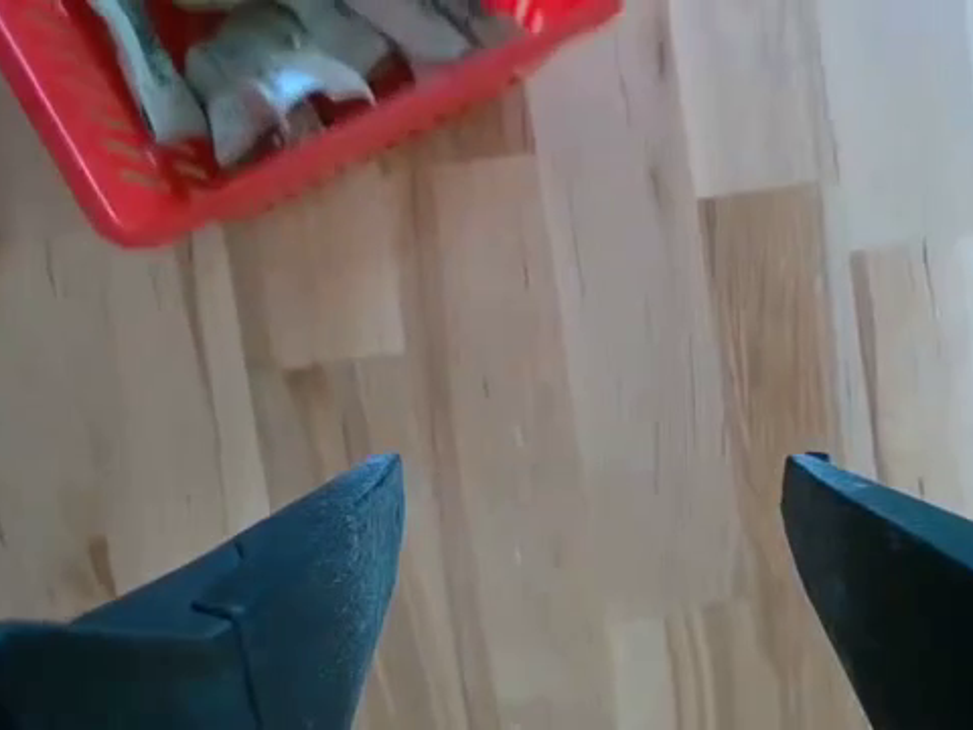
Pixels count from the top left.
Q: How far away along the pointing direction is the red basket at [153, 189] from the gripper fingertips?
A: 48 millimetres
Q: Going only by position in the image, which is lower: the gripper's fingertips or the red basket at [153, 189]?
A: the gripper's fingertips
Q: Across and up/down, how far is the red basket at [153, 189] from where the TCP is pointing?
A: 93 millimetres left, 42 millimetres up
